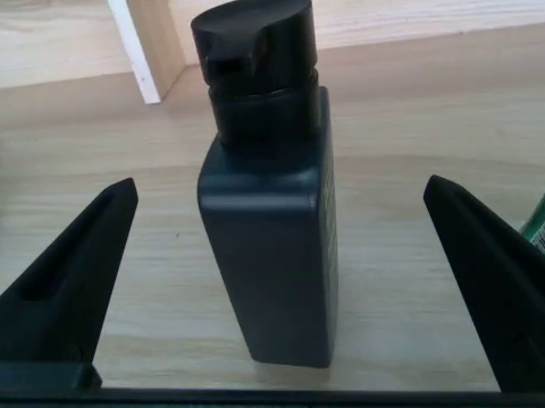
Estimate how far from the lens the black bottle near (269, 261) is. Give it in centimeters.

11.3 centimeters.

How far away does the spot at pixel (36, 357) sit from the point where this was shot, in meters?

0.064 meters.

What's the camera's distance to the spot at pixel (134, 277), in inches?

8.8 inches.

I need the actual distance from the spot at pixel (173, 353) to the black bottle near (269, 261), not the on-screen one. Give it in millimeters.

102 millimeters.

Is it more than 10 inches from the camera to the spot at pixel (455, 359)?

No.

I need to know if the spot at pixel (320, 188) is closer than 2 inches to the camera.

No.

